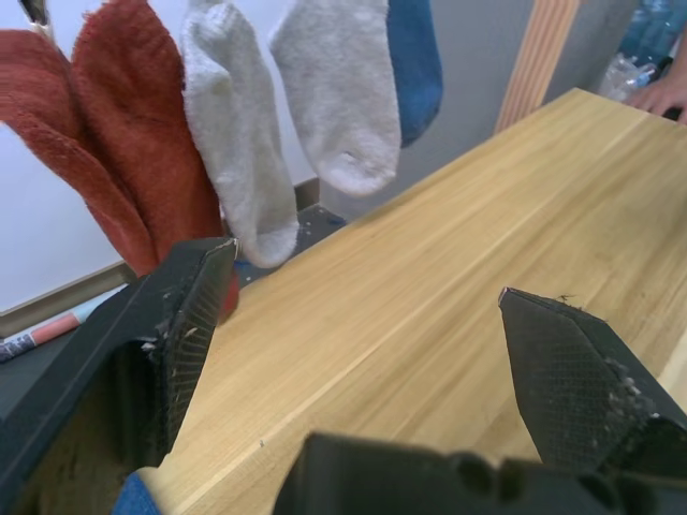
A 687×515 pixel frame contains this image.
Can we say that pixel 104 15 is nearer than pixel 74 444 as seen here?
No

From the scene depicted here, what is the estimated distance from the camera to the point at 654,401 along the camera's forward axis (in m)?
0.062

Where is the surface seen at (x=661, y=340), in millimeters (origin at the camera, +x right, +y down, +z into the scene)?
(196, 52, 254)

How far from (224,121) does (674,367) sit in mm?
291

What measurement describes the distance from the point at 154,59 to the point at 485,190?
0.973ft

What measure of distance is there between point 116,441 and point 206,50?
0.616 feet

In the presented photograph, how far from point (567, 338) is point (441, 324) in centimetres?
21.6

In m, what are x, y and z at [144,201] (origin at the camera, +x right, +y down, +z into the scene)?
(-0.097, -0.027, 0.206)

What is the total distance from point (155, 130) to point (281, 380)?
0.171 meters

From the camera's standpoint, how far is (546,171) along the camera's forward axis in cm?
39.6

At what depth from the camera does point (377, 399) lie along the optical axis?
261 millimetres

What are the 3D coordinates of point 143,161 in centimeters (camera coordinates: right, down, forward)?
(-9.4, -4.5, 19.8)

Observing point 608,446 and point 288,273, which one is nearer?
point 608,446

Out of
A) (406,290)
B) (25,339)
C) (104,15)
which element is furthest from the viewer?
(25,339)

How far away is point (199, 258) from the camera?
8.1cm

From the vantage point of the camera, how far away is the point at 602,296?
0.283 meters

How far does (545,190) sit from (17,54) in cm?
37.6

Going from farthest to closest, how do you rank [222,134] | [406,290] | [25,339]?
1. [25,339]
2. [406,290]
3. [222,134]

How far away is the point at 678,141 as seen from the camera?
0.405 metres

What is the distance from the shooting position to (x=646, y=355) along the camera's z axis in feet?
0.813

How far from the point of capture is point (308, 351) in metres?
0.293

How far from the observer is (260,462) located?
243mm
